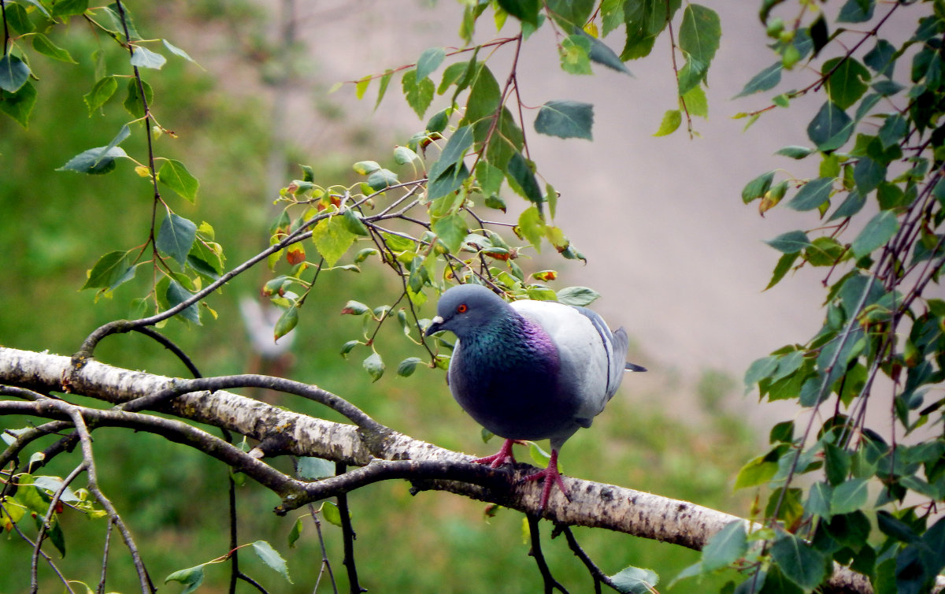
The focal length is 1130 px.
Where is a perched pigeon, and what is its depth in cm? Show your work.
Location: (530, 368)
Opposite edges: (439, 304), (594, 415)
Span in pixels = sqrt((594 - 439)**2 + (415 - 304)**2) = 191 px
Real span ~ 14.0 cm
Distance = focal length * real span / span in pixels = 1130 * 14.0 / 191 = 82.8 cm
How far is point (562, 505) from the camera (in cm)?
74.4
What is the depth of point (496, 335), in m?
0.820
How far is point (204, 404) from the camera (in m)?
0.803
